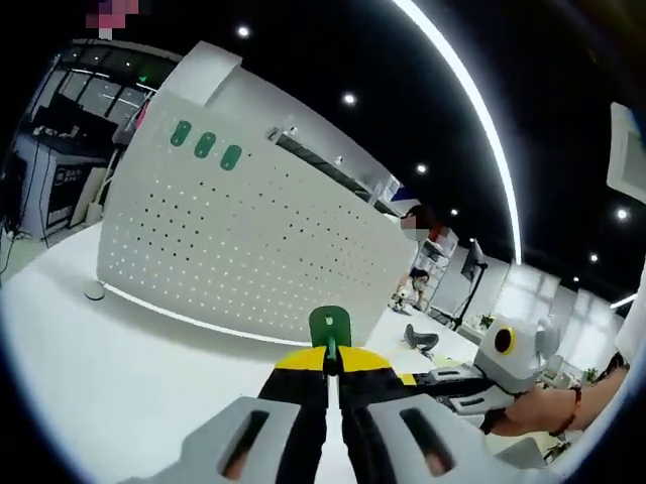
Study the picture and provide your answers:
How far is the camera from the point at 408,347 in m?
0.785

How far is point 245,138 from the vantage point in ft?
0.998

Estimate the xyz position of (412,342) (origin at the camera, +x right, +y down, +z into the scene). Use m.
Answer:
(0.357, 0.406, 0.794)

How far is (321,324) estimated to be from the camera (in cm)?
12.2

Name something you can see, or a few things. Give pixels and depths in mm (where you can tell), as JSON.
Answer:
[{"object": "white perforated mounting plate", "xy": [242, 242], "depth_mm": 355}, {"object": "green hook assembly", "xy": [329, 328], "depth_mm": 122}, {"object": "white tabletop", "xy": [121, 373]}]

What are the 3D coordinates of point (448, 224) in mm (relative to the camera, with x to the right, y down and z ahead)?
(2994, -565, 4700)

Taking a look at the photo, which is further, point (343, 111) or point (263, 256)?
point (343, 111)

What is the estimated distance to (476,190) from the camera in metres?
2.976

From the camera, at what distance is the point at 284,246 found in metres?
0.395

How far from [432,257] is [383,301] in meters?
4.624

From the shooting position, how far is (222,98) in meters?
1.979

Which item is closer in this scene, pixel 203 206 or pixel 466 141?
pixel 203 206

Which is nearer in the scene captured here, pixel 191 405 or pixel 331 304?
pixel 191 405

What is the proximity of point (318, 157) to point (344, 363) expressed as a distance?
8.331 feet

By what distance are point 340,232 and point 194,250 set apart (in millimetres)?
290

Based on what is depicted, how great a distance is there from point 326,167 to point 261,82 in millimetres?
1570

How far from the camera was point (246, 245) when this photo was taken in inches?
14.17

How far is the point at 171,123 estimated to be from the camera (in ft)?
0.759
